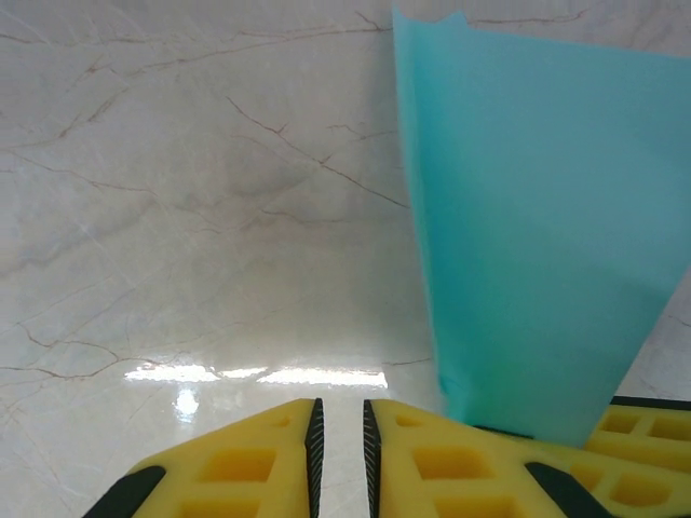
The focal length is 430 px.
Query: Not the pixel distance, the real one: how far is the teal paper at [541, 215] from point [38, 58]?
Result: 14.7 centimetres
Query: Depth comparison between point [38, 58] and point [123, 419]: which is farther?
Result: point [123, 419]
Query: Point [654, 353] or point [190, 196], farther from camera?
Result: point [654, 353]
